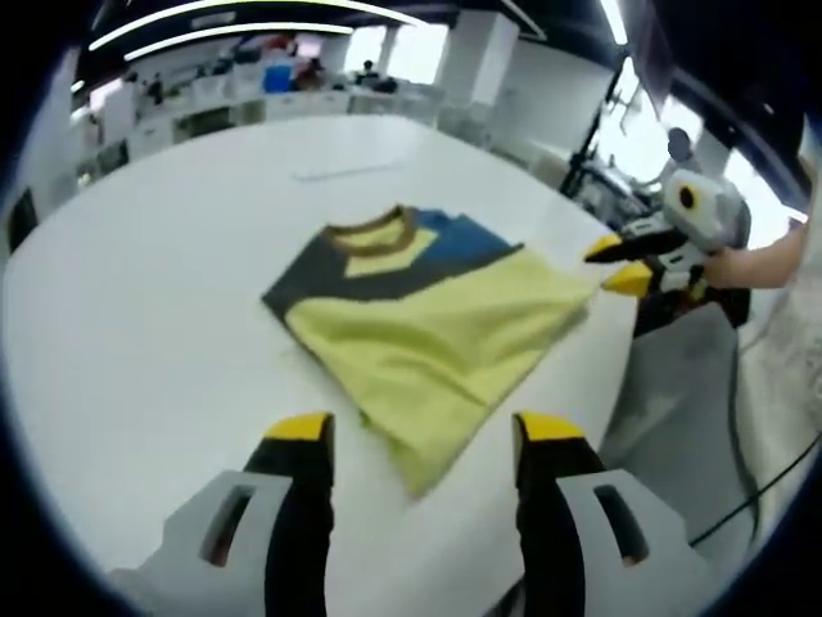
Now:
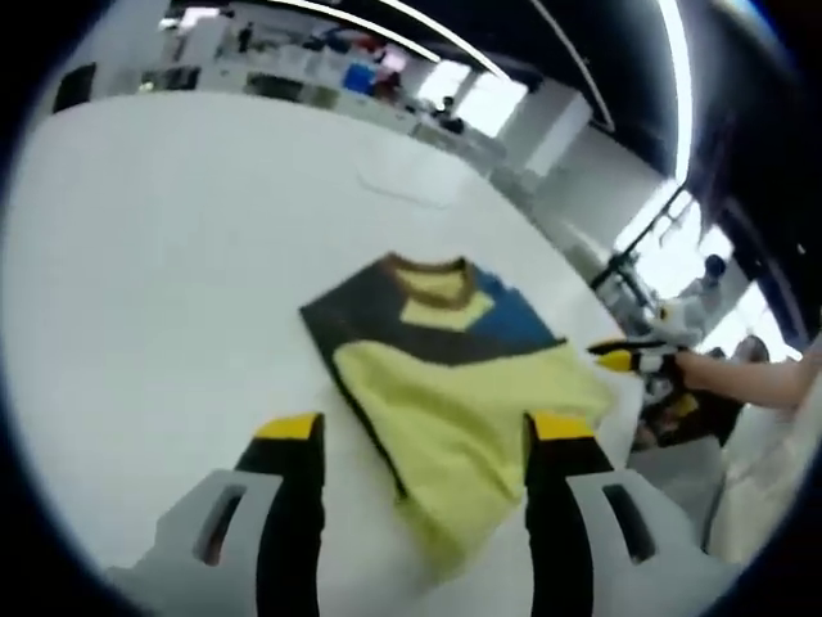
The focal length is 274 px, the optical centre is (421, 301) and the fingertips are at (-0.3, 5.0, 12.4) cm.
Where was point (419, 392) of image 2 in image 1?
[365, 328]
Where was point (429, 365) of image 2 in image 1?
[375, 304]
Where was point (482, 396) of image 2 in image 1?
[433, 316]
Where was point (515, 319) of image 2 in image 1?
[463, 241]
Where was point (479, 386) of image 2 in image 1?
[429, 308]
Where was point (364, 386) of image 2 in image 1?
[311, 334]
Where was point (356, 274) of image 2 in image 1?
[301, 252]
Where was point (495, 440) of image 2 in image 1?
[452, 352]
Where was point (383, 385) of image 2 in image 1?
[327, 329]
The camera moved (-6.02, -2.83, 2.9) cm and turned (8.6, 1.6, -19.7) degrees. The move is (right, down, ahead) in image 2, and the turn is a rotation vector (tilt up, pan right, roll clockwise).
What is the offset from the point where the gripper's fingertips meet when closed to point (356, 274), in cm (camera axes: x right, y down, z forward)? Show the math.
Same point in image 1: (301, 252)
Lens distortion: too large to triangulate
Depth by eye ≈ 24.4 cm
Right of the camera = (x − centre x) × depth ÷ focal length = (356 − 421) × 24.4 ÷ 274 = -5.8 cm
Down from the camera = (y − centre y) × depth ÷ focal length = (274 − 301) × 24.4 ÷ 274 = -2.4 cm
Offset = (right, down, depth) − fingertips = (-5.8, -2.4, 24.4) − (-0.3, 5.0, 12.4) = (-5.5, -7.4, 12.0) cm
If I closed now, would that point be between the fingertips? no
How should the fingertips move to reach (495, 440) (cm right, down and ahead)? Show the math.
Same point in image 1: (452, 352)
Lens distortion: too large to triangulate
Depth by eye ≈ 17.5 cm
Right of the camera ≈ 5.3 cm
Down from the camera ≈ 10.1 cm
Offset = (right, down, depth) − fingertips = (5.3, 10.1, 17.5) − (-0.3, 5.0, 12.4) = (5.6, 5.1, 5.1) cm
If I closed now, would that point be between the fingertips? no
